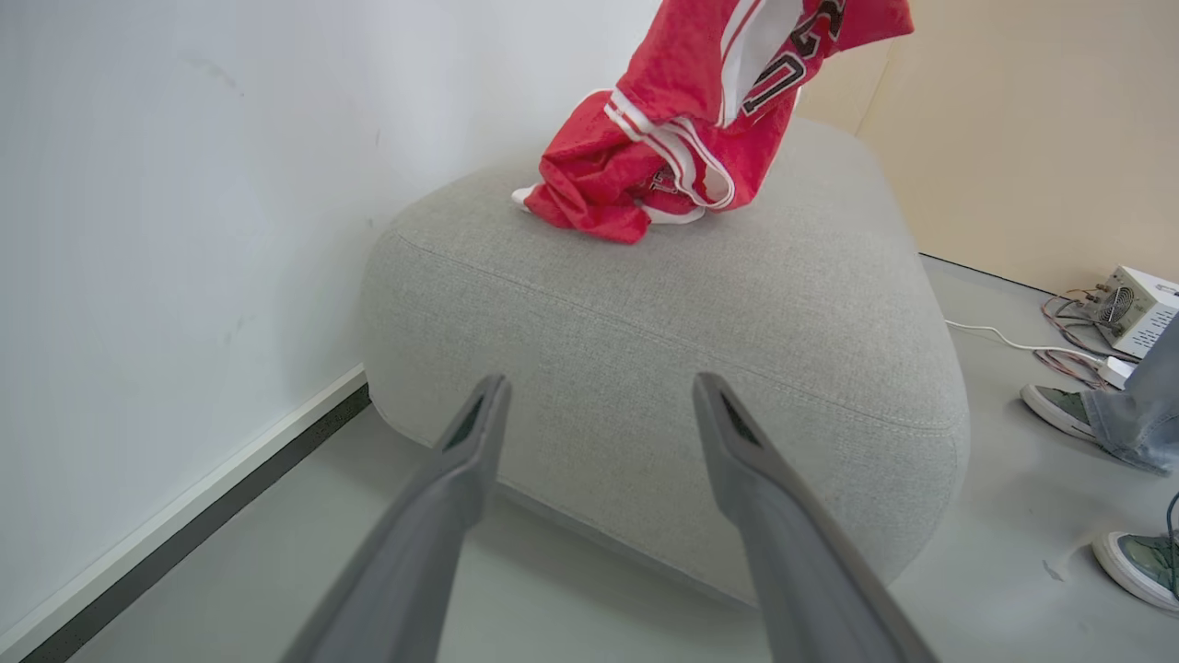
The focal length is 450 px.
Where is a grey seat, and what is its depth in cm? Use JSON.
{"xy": [771, 296], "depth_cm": 36.4}
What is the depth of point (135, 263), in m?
0.336
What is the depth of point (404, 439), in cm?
62.0
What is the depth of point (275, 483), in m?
0.538
